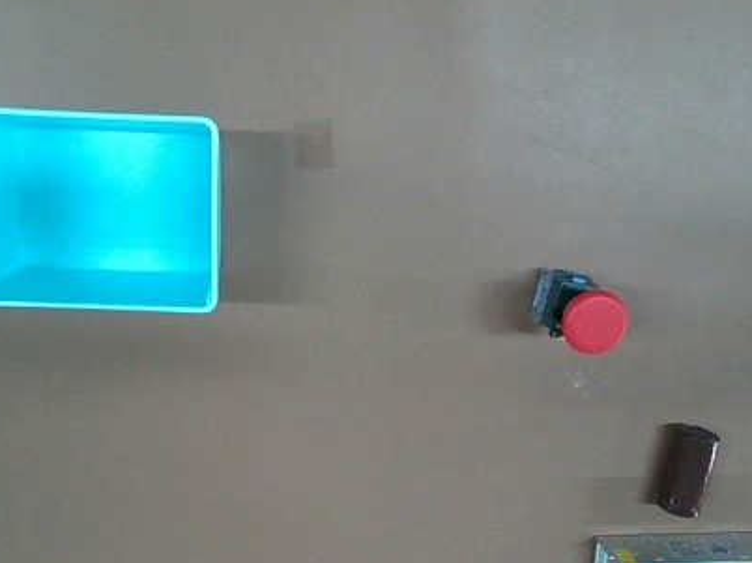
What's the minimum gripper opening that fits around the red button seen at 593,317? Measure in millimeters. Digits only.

38

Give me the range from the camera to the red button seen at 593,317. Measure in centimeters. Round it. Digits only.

42

